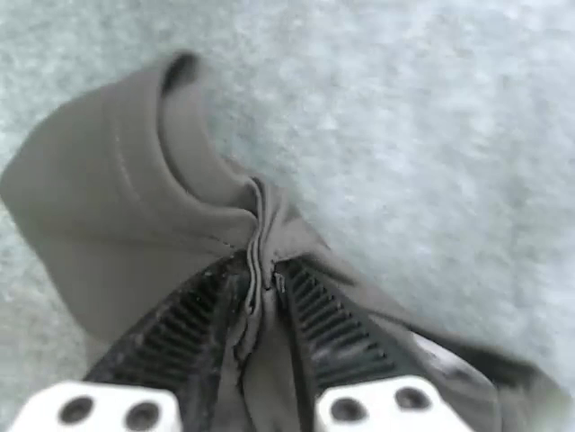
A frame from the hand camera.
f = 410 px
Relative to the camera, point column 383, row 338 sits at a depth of 94 mm.
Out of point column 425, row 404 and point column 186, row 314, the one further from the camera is point column 186, row 314.
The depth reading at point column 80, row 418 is 73 mm.
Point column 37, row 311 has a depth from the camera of 154 mm.
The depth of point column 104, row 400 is 73 mm.
